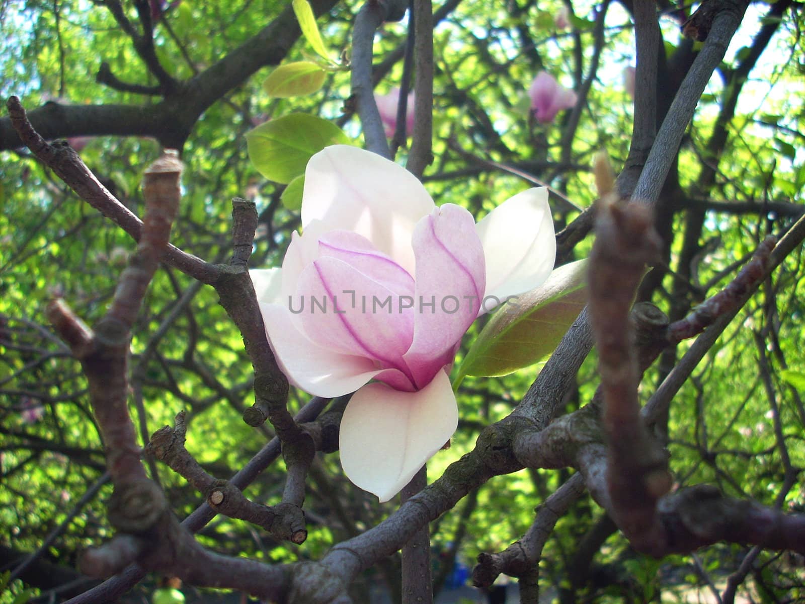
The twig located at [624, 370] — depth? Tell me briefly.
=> 27.7 cm, roughly.
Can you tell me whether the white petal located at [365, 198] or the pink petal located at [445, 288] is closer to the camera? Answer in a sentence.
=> That's the pink petal.
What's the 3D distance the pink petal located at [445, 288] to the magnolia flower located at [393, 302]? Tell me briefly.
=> approx 2.6 cm
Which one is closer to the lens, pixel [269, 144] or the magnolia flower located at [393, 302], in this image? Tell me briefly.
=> the magnolia flower located at [393, 302]
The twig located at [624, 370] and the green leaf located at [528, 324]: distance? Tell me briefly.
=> Estimated: 17.6 cm.
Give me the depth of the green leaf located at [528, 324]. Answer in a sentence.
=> It's 45.2 cm away.
